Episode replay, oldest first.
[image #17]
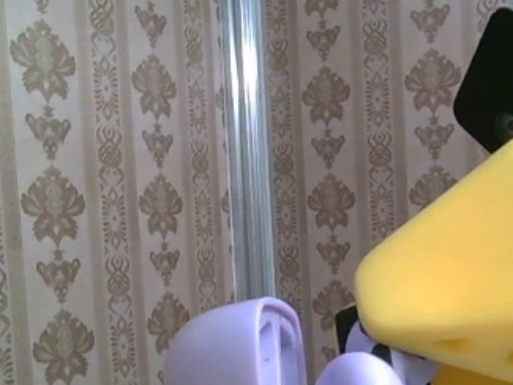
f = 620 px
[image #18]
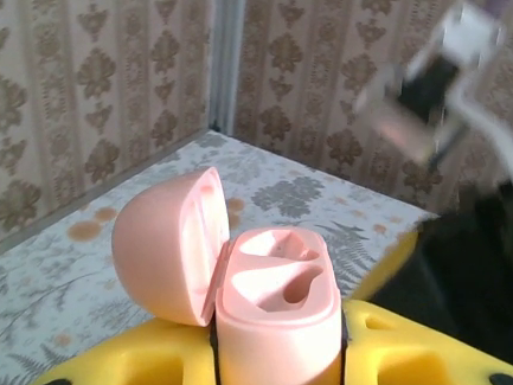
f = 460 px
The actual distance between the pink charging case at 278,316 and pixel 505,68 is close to 69 cm.
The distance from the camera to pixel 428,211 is 71 cm.
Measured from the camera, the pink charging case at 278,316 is 7 cm away.
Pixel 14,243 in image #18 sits 56 cm from the camera.
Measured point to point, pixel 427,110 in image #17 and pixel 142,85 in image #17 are 32 cm apart.
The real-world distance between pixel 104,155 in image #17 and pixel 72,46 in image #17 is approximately 11 cm.
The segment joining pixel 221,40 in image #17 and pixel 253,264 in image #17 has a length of 29 cm.
